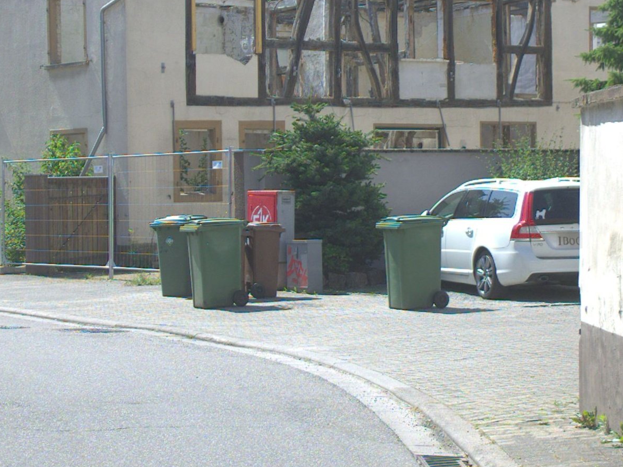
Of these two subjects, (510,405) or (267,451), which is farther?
(510,405)

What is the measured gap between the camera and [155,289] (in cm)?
2576

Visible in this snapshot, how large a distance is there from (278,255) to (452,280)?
3.08m

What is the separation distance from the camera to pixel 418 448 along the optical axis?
10723 mm

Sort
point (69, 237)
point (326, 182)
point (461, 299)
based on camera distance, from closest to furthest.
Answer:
point (461, 299) → point (326, 182) → point (69, 237)

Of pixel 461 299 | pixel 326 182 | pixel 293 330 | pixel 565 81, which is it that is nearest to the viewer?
pixel 293 330

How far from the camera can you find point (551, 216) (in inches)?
862

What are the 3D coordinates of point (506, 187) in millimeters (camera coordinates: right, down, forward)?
(2491, -579, 23120)

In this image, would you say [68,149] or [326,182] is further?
[68,149]

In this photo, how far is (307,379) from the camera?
14.2m

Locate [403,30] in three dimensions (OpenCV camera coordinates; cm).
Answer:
(179, -395, 3532)

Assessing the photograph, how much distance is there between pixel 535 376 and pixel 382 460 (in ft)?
13.7

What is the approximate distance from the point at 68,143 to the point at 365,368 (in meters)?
18.6

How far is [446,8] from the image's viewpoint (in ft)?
131

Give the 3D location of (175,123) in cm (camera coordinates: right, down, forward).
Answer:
(-242, -194, 3209)

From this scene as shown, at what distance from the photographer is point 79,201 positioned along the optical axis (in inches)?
1237

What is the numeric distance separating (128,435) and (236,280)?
36.0 ft

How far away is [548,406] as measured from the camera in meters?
12.2

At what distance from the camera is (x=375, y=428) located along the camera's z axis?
11.6 meters

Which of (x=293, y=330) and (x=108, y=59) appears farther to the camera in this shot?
(x=108, y=59)

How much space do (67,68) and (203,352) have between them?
1794cm

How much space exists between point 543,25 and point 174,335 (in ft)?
85.9

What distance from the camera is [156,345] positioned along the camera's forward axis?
57.9ft
